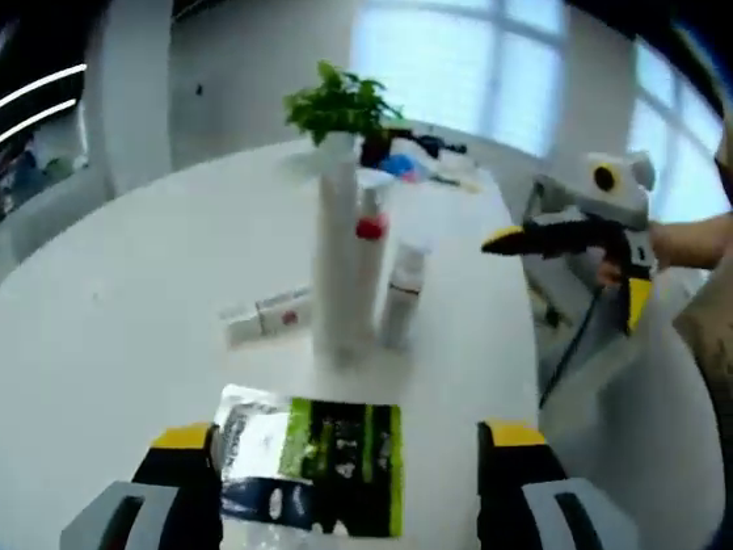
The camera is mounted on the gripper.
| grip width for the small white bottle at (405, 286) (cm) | 3 |
